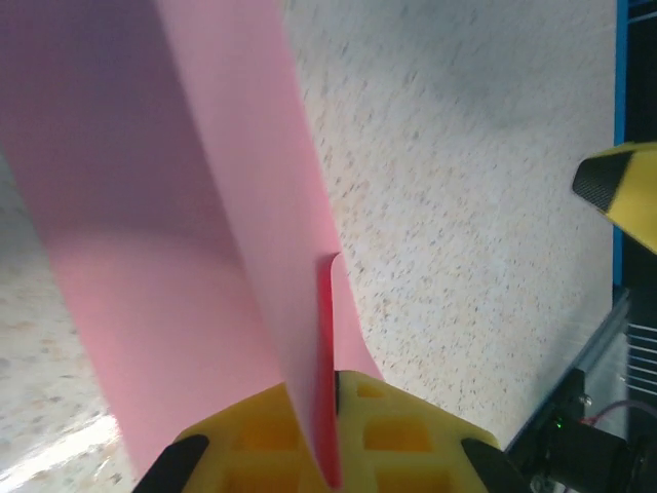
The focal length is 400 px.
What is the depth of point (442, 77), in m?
0.250
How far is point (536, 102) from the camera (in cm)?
33.8
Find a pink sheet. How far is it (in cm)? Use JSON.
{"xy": [156, 141], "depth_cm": 14.2}
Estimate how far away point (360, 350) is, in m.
0.224
